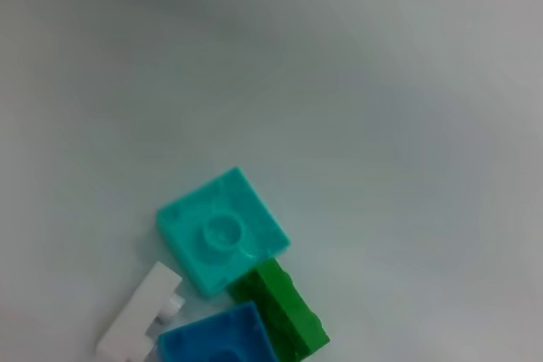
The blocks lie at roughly two hundred thirty-seven millimetres from the camera.
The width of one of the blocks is thirty-four millimetres.
